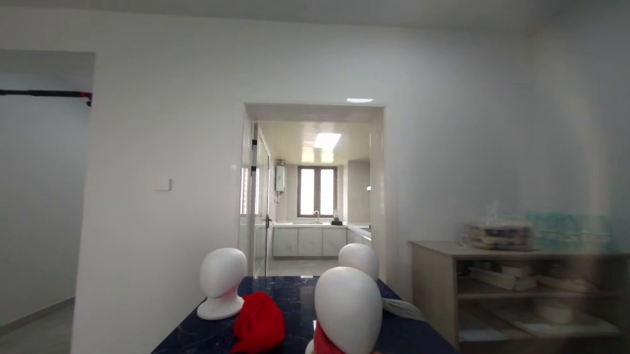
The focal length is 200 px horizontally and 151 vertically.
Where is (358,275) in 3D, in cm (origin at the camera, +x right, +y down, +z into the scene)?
(11.0, 32.5, 47.5)

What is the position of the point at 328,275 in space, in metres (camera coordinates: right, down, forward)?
(0.036, 0.343, 0.495)

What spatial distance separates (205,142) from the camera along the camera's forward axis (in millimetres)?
1166

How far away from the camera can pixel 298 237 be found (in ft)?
13.253

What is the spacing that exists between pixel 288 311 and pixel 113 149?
4.598ft

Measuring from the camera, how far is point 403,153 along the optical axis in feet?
5.825

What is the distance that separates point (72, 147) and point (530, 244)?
2.540m

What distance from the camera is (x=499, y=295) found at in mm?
946

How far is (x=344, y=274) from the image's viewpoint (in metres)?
0.480

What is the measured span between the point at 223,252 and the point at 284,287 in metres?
0.451

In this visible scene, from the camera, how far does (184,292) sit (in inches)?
36.61

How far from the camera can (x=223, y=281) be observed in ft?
2.119

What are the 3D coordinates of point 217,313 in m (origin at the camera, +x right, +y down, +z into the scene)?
(-0.336, 0.625, 0.616)

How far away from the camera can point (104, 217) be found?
1045mm

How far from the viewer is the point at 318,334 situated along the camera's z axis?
412 millimetres
